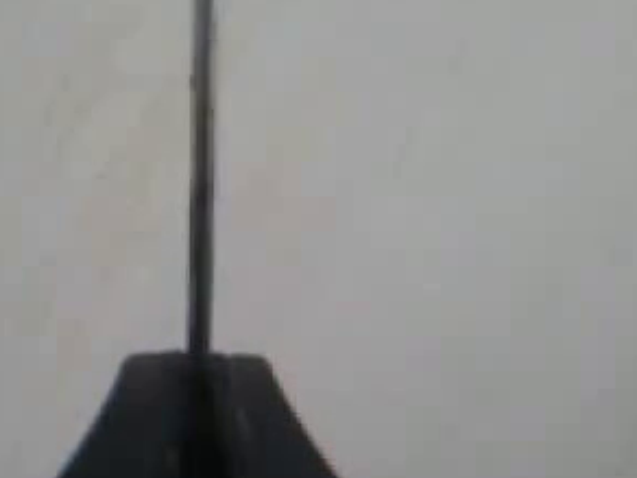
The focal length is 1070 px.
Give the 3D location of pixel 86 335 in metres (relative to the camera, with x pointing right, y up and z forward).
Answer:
(-0.056, -0.023, 0.257)

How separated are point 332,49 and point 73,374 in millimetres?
101

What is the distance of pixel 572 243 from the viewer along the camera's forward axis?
0.960ft

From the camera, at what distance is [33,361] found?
255mm

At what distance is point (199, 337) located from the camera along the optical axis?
267mm

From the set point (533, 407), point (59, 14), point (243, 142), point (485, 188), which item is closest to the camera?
point (59, 14)

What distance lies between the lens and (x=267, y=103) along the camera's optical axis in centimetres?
25.7

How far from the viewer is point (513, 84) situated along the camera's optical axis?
276 millimetres

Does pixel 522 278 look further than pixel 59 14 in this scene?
Yes

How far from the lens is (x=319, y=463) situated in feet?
0.31

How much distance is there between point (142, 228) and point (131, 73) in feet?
0.12

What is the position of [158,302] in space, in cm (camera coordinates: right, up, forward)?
(-3.9, -1.6, 26.1)

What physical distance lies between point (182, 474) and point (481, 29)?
0.646ft

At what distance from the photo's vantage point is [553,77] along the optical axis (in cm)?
27.9

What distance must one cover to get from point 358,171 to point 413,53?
0.105 feet

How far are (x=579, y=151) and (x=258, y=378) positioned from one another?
0.638 ft

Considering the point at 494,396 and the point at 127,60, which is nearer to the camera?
the point at 127,60

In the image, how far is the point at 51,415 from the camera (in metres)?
0.26

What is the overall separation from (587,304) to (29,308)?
147 millimetres

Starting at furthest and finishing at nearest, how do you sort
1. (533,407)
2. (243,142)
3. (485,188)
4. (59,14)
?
1. (533,407)
2. (485,188)
3. (243,142)
4. (59,14)

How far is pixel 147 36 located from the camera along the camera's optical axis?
0.24 meters

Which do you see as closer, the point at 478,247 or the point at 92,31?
the point at 92,31

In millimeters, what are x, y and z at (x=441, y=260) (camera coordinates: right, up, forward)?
(31, -5, 282)
